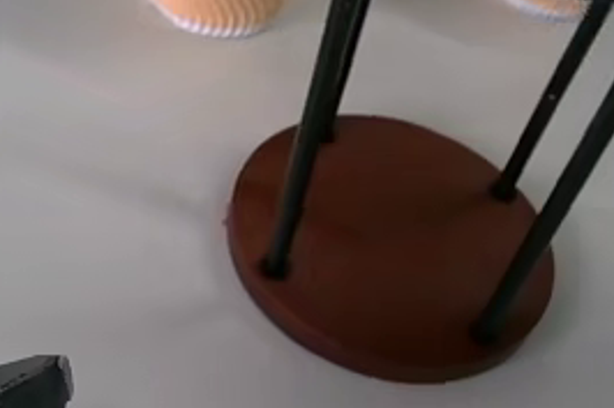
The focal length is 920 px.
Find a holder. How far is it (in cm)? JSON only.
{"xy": [418, 273], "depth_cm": 27.5}
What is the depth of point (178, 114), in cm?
30.7
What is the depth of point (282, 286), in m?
0.260
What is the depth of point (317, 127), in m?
0.219
